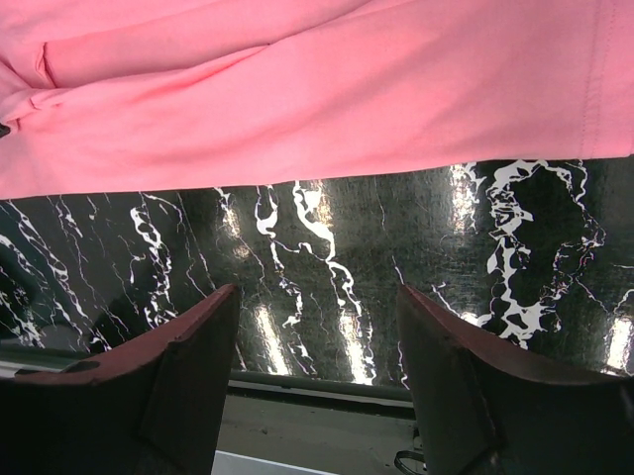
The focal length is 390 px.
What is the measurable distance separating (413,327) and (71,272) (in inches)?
17.24

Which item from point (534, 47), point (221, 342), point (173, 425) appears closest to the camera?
point (173, 425)

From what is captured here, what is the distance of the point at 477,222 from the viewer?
0.862ft

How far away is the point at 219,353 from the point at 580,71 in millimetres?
223

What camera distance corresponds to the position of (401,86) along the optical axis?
231 millimetres

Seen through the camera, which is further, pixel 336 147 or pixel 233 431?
pixel 233 431

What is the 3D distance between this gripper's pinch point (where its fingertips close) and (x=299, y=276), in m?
0.187

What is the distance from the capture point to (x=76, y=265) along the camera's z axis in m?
0.423

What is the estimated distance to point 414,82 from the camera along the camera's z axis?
8.95 inches

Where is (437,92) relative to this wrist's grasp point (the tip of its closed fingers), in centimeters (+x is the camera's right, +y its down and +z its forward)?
(7.0, -10.7, 7.8)

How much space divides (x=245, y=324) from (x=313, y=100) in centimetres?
23.3

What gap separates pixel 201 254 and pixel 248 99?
0.157 metres

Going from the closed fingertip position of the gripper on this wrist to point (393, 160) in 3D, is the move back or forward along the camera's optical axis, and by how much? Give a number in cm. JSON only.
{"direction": "forward", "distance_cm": 10.7}

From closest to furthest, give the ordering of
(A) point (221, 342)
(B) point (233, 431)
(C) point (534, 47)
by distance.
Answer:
(A) point (221, 342), (C) point (534, 47), (B) point (233, 431)

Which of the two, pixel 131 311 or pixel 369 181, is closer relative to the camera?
pixel 369 181

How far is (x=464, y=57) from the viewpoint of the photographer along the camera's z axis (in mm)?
214

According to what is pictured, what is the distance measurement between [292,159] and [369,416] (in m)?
0.278

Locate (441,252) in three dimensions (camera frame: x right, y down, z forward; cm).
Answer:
(8.8, 0.8, 28.3)

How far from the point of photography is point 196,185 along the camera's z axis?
312 mm

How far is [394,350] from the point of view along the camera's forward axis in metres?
0.346

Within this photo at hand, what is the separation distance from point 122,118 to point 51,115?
0.230ft

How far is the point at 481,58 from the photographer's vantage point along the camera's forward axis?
0.212m

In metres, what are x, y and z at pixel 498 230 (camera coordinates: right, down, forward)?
(0.120, -0.008, 0.261)

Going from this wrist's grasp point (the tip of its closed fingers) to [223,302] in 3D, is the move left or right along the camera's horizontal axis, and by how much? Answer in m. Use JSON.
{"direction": "left", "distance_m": 0.029}

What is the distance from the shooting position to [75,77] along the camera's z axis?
29.7cm

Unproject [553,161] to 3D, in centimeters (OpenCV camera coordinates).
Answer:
(13.9, -4.8, 23.0)
